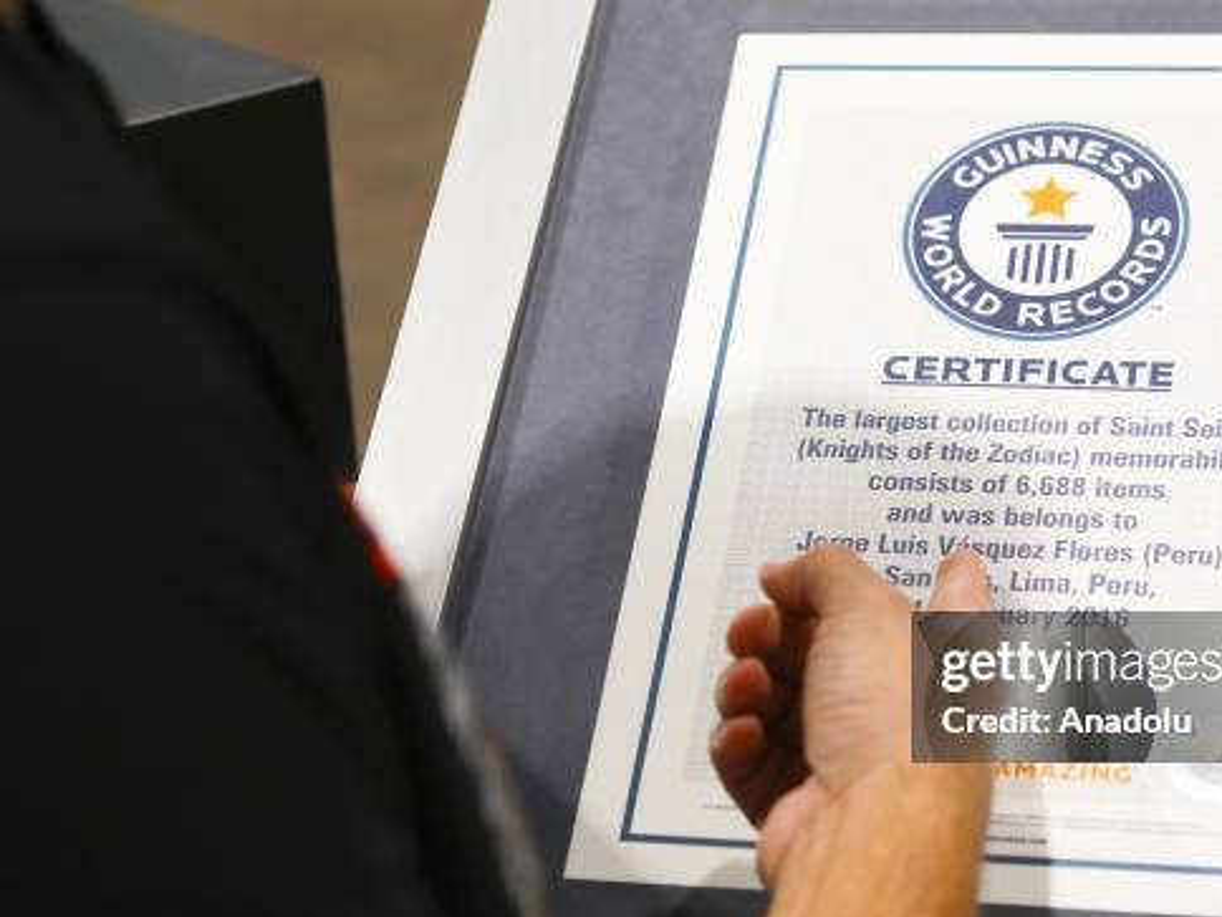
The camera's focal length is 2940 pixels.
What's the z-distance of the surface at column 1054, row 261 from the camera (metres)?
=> ~1.174 m
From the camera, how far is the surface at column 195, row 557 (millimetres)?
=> ~742 mm
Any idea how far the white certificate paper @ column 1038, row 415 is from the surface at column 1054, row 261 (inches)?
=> ~2.6 in
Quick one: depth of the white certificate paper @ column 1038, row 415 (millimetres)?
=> ~1151 mm
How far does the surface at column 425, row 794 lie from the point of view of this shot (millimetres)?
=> ~797 mm
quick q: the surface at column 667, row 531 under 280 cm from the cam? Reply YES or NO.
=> YES
